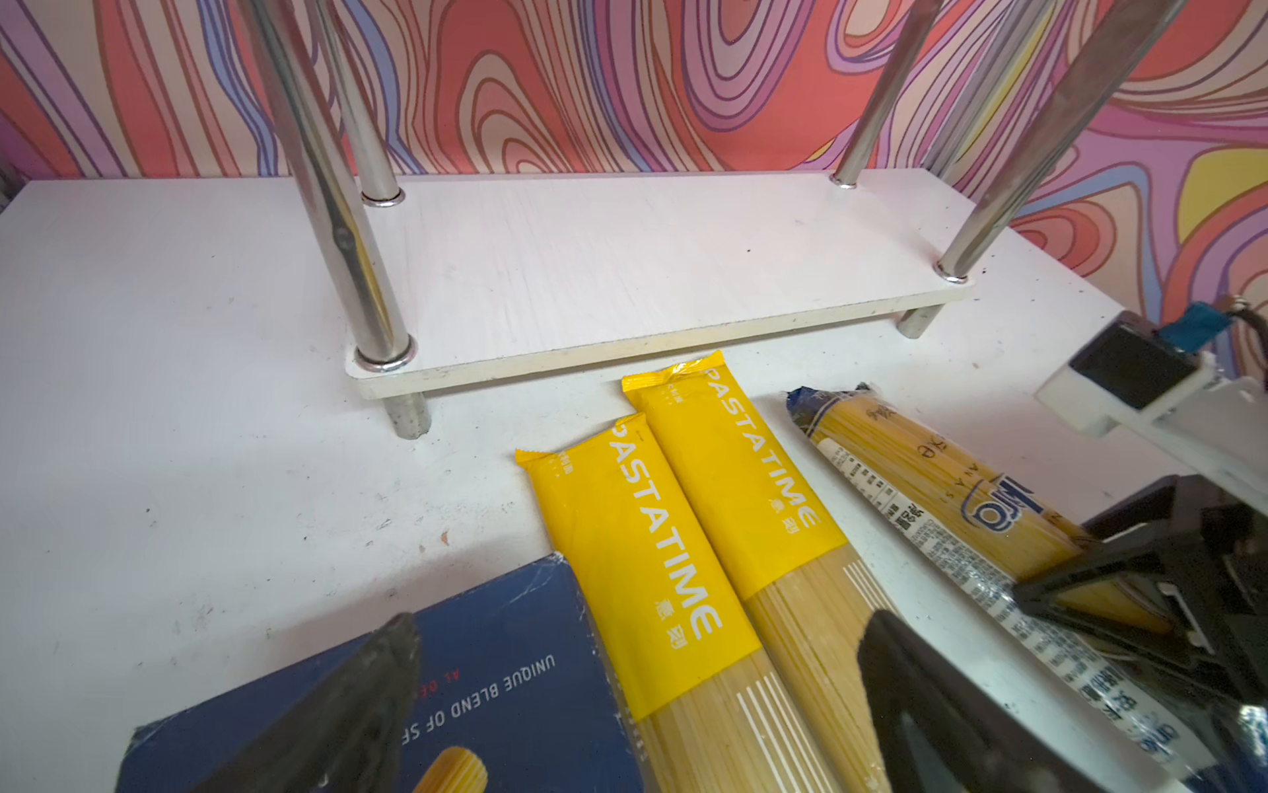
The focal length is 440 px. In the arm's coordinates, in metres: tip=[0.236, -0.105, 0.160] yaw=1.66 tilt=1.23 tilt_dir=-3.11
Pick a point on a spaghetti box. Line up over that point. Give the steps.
Spaghetti box: pixel (517, 700)
Where the gripper would land: (596, 719)
Gap right in the image ≈ -0.028 m
Gap up in the image ≈ 0.004 m
Image right, in the arm's axes = (cos(yaw), sin(yaw)) = (cos(1.66), sin(1.66)) = (-0.089, 0.996)
Image up, in the arm's axes = (-sin(yaw), cos(yaw)) = (-0.996, -0.089)
Move = gap right × image right + gap up × image up = -0.028 × (-0.089, 0.996) + 0.004 × (-0.996, -0.089) = (-0.001, -0.028) m
New position = tip + move = (0.236, -0.105) + (-0.001, -0.028) = (0.235, -0.133) m
Length of the move = √((-0.001)² + (-0.028)²) = 0.028 m
Lined up to begin with (within 0.02 m)? 0.028 ≥ 0.02, so no
